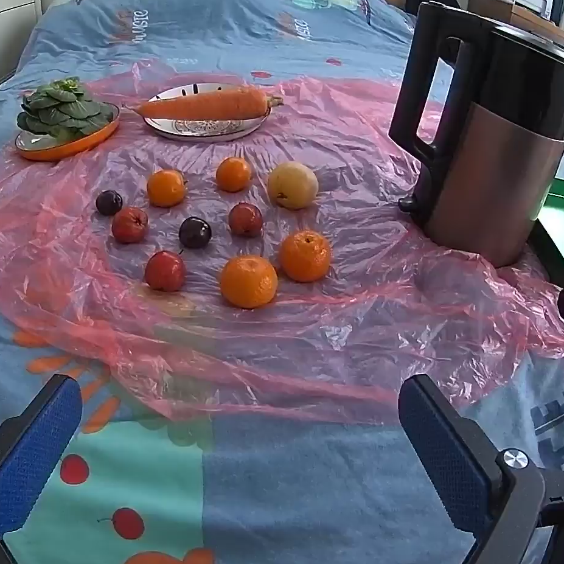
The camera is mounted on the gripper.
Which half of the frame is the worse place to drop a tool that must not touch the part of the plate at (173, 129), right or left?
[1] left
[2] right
[1] left
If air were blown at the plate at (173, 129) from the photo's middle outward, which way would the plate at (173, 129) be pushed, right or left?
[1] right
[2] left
[2] left
